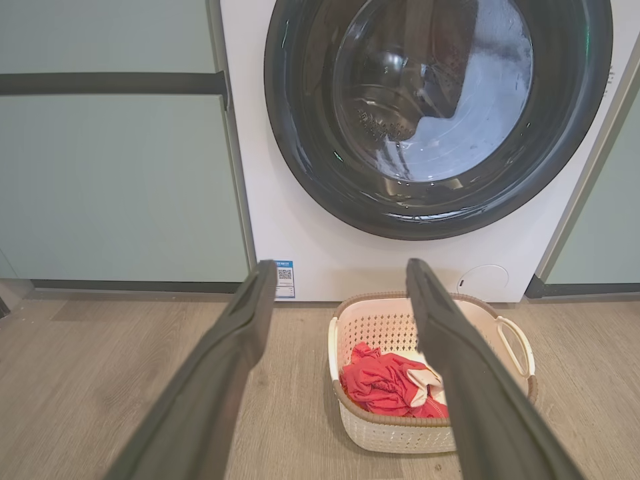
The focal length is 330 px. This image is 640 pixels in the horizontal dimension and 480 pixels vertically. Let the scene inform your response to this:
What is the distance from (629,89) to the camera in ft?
1.49

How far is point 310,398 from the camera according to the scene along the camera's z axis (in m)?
0.61

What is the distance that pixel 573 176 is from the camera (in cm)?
54.1

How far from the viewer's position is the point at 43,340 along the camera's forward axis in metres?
0.75

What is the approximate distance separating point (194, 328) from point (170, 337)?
5.0 centimetres

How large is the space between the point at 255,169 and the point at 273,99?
135 mm

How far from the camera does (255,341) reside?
89mm

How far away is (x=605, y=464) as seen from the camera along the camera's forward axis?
480 mm

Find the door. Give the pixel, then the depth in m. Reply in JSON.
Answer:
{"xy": [300, 167], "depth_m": 0.533}

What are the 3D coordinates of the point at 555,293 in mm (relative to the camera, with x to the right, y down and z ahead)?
(571, 131, 748)

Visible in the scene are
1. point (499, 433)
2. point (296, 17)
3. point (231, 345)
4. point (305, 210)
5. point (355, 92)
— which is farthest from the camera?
point (305, 210)

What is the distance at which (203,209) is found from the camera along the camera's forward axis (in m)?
0.63

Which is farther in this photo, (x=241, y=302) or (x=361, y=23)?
(x=361, y=23)

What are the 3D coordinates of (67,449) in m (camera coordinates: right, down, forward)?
(-0.410, 0.342, 0.558)

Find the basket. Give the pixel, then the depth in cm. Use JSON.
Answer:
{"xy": [387, 433], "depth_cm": 45.3}

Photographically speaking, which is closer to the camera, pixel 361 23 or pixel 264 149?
pixel 361 23

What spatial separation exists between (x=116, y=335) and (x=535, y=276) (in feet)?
3.18

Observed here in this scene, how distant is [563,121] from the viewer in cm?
45.4

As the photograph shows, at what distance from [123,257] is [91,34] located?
1.369ft
